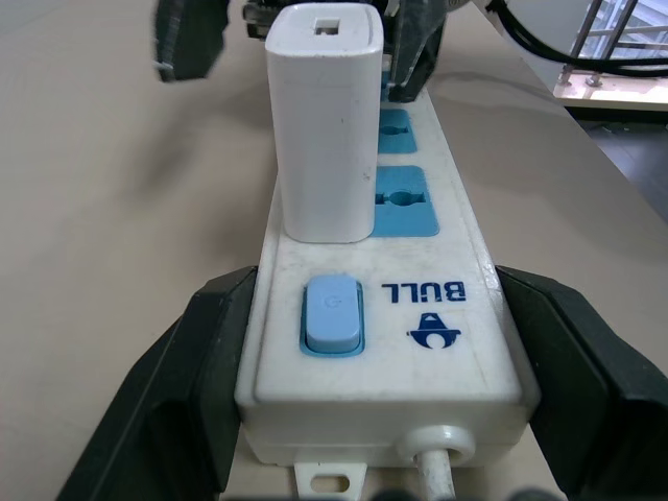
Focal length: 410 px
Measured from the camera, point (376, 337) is 8.4 cm away.
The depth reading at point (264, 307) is 9.0 cm.
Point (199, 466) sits 6.5 cm from the camera.
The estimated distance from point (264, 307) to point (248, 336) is 0.8 cm.
